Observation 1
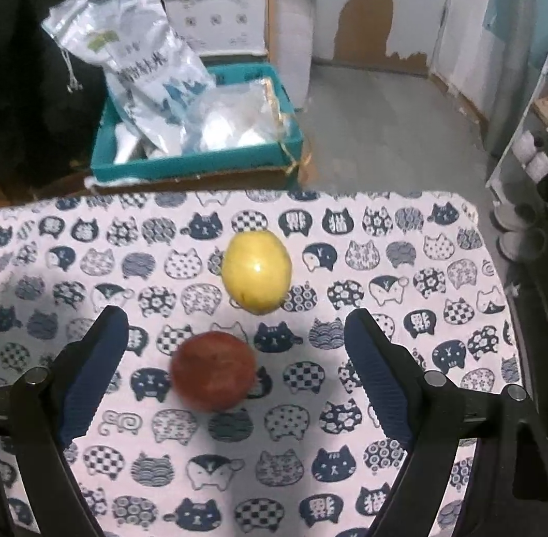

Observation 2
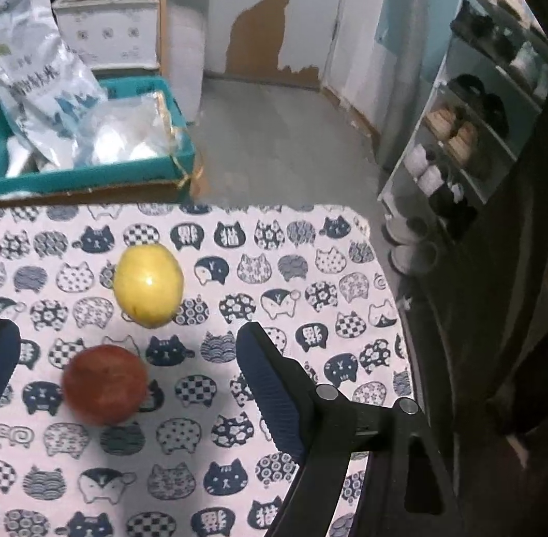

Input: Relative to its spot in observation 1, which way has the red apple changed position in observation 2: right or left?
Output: left
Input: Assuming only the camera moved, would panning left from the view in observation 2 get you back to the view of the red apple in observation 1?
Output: yes
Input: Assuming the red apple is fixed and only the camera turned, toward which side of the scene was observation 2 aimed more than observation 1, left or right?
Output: right
